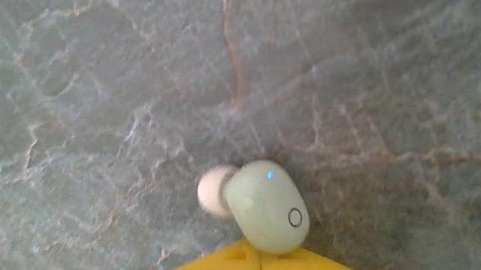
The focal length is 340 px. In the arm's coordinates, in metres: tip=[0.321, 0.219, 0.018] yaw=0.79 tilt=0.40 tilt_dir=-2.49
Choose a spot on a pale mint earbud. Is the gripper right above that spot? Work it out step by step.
Pale mint earbud: at (257, 193)
Where the gripper would land: (264, 251)
Gap right in the image ≈ 0.003 m
Gap up in the image ≈ 0.027 m
Image right, in the arm's axes = (cos(yaw), sin(yaw)) = (cos(0.79), sin(0.79)) = (0.704, 0.710)
Image up, in the arm's axes = (-sin(yaw), cos(yaw)) = (-0.710, 0.704)
Move = gap right × image right + gap up × image up = 0.003 × (0.704, 0.710) + 0.027 × (-0.710, 0.704) = (-0.017, 0.021) m
Goal = tip + move = (0.321, 0.219) + (-0.017, 0.021) = (0.304, 0.240) m
Length of the move = √((-0.017)² + 0.021²) = 0.027 m
Lined up (within 0.02 m)? 0.027 ≥ 0.02, so no
